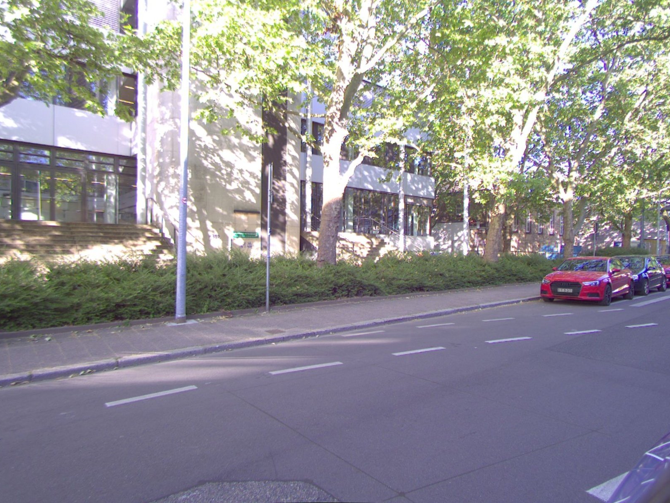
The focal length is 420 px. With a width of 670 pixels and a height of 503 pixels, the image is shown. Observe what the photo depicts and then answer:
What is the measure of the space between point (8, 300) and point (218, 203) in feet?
36.3

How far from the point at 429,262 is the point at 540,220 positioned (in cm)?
3883

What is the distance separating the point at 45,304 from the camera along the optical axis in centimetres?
688

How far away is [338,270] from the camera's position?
11411 millimetres

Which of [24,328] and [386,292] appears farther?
[386,292]

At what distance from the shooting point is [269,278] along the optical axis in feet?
30.7

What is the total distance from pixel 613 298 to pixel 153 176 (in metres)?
16.6

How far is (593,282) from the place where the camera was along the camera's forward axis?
12161 mm

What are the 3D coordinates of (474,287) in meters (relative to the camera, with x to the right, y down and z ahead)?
(5.02, 1.26, 15.12)

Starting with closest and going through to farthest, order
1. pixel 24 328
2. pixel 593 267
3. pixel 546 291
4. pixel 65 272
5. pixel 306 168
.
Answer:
1. pixel 24 328
2. pixel 65 272
3. pixel 546 291
4. pixel 593 267
5. pixel 306 168

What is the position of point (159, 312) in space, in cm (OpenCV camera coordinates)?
(-340, 114, 798)

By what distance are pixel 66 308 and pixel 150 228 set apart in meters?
9.14

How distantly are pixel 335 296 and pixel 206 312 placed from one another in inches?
137

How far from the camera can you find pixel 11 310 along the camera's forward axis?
6.48m

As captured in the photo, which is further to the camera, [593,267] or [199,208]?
[199,208]

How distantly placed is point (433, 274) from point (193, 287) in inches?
330

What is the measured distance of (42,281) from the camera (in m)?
7.16

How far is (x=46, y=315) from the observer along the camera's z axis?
6753mm

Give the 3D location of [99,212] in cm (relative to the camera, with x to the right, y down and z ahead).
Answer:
(-1276, -202, 2214)

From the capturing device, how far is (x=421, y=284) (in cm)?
1357

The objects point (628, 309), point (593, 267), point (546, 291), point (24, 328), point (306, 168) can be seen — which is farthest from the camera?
point (306, 168)

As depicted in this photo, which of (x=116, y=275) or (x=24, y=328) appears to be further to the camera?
(x=116, y=275)

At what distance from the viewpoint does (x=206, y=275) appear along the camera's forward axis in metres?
9.16
